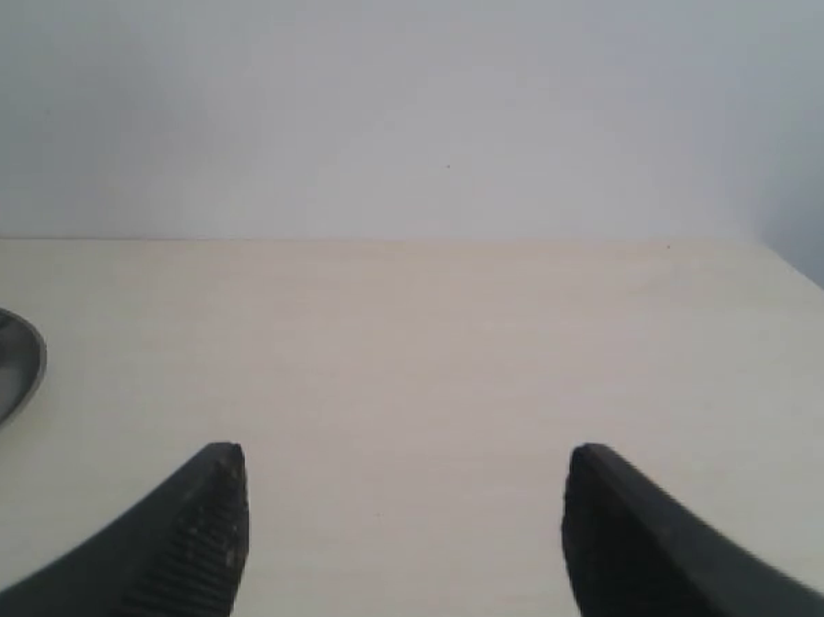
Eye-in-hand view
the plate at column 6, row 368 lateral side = left
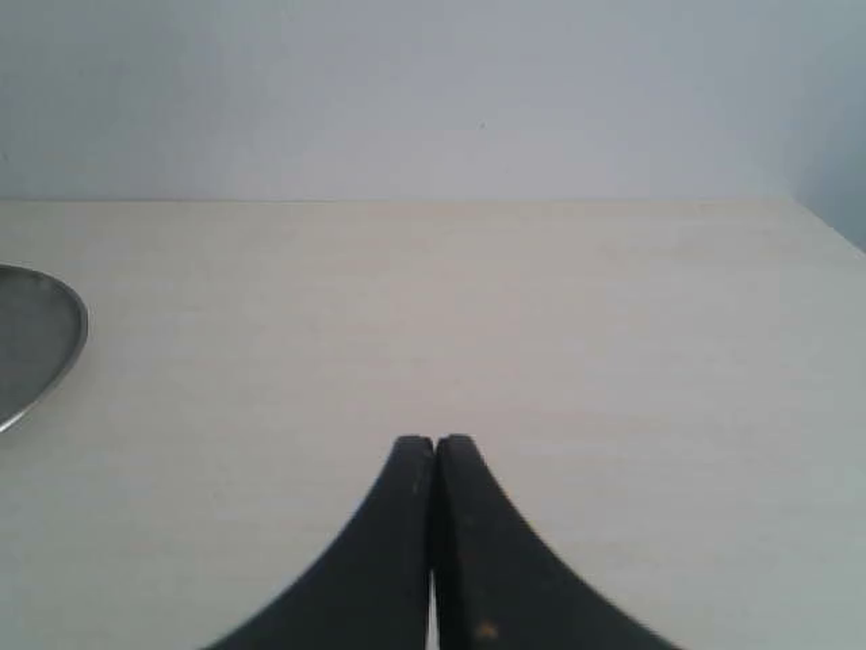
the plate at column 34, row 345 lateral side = left
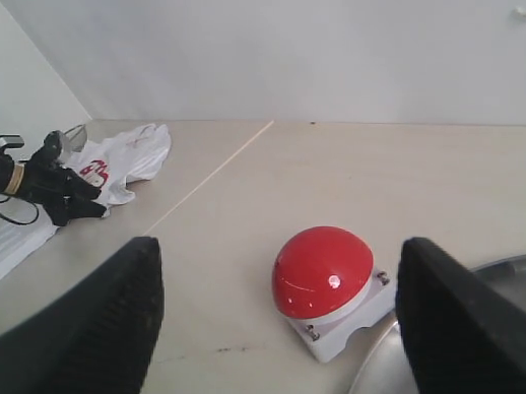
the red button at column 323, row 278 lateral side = right
